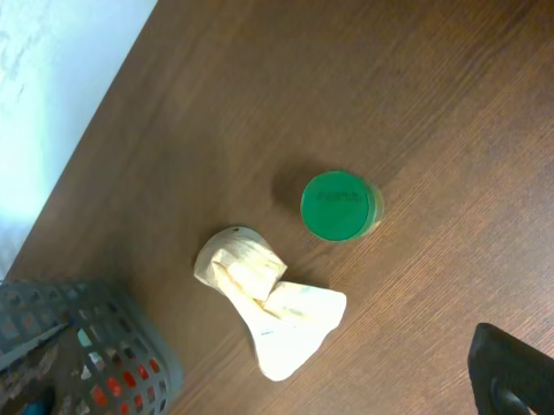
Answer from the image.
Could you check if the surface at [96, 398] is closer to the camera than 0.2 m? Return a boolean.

False

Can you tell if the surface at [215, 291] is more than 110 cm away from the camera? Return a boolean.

False

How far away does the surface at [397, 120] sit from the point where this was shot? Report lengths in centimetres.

About 40.2 cm.

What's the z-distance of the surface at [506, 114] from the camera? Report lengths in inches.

That's 14.1 in.

